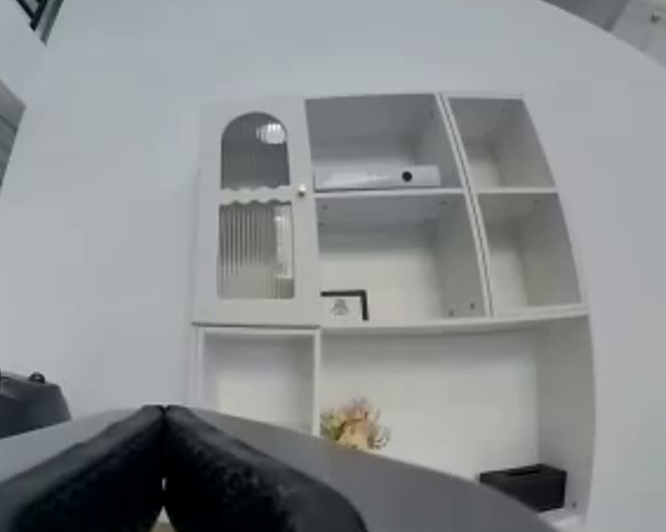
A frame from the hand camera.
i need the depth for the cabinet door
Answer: Approx. 863mm.
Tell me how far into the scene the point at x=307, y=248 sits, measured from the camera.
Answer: Approx. 854mm.
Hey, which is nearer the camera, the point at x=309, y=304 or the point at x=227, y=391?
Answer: The point at x=309, y=304.
